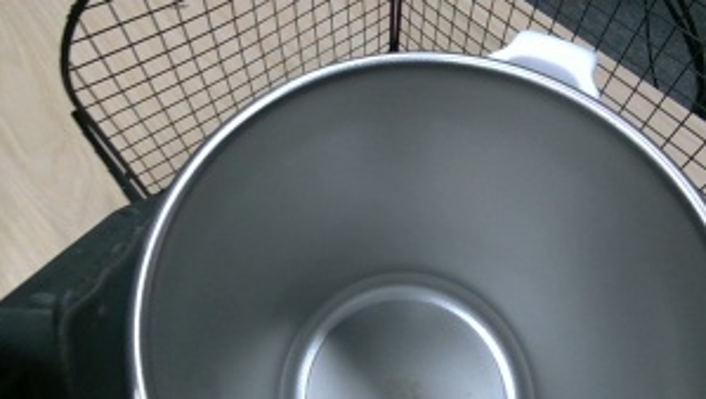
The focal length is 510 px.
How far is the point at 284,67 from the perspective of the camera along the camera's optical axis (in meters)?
0.38

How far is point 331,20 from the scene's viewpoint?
14.74 inches

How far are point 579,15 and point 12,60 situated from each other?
1114 mm

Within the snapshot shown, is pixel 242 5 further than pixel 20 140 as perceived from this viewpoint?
Yes

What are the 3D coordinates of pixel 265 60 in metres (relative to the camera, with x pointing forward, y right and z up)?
(0.378, -0.064, 0.103)

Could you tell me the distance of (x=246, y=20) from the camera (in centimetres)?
40.0

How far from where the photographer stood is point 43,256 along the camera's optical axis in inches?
12.25

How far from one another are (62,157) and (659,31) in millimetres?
1284

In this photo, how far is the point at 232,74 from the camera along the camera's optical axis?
0.34 metres

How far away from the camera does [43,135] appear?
1.159ft

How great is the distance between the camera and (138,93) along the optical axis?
14.50 inches

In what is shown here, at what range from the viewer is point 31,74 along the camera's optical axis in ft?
1.25

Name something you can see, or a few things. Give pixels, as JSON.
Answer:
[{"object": "cup", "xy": [442, 277]}]

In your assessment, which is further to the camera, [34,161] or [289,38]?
[289,38]

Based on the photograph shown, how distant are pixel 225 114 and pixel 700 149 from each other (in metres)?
0.31

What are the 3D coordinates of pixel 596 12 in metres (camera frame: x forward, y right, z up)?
(1.162, 0.571, 0.438)

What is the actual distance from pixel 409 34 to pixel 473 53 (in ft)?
0.17
